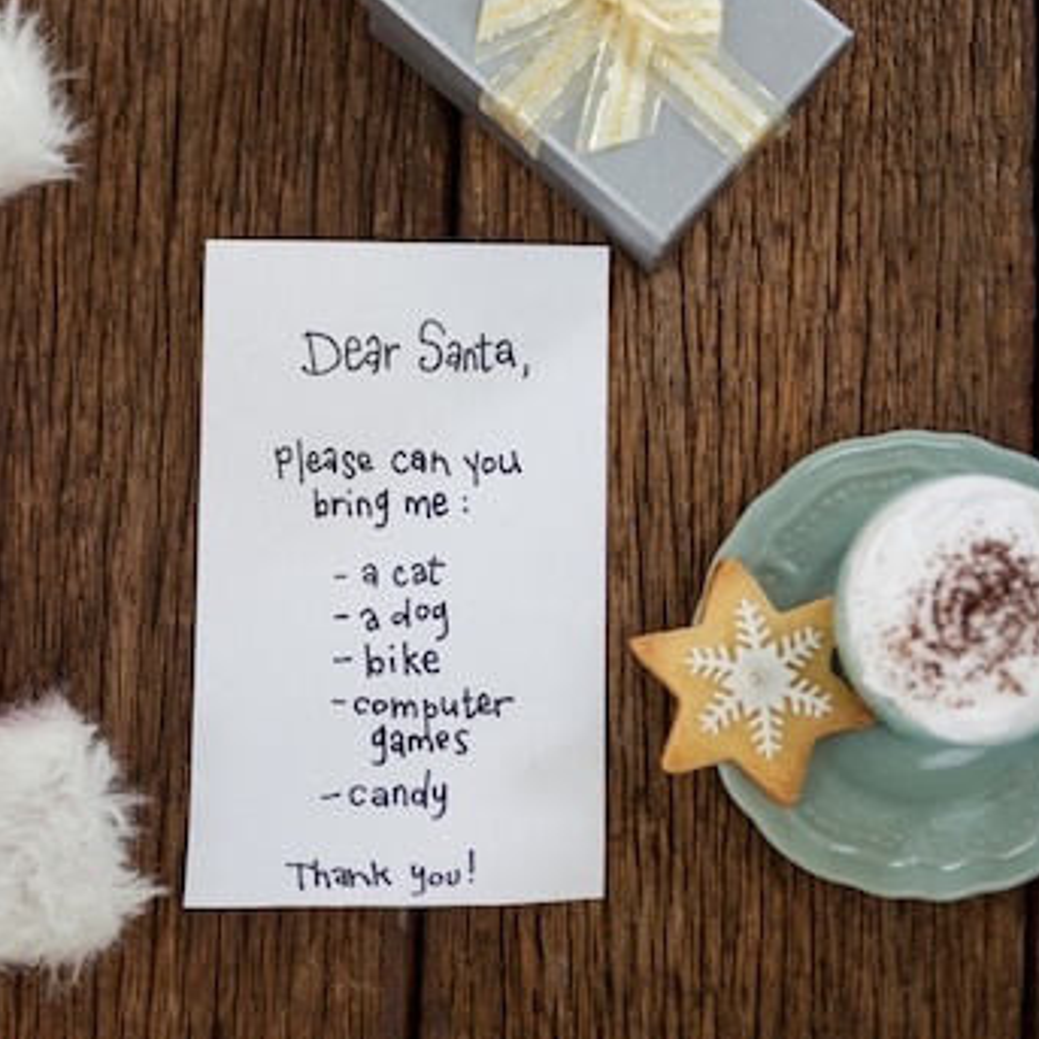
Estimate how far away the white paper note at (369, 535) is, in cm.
76.2
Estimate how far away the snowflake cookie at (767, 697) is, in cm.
71.2
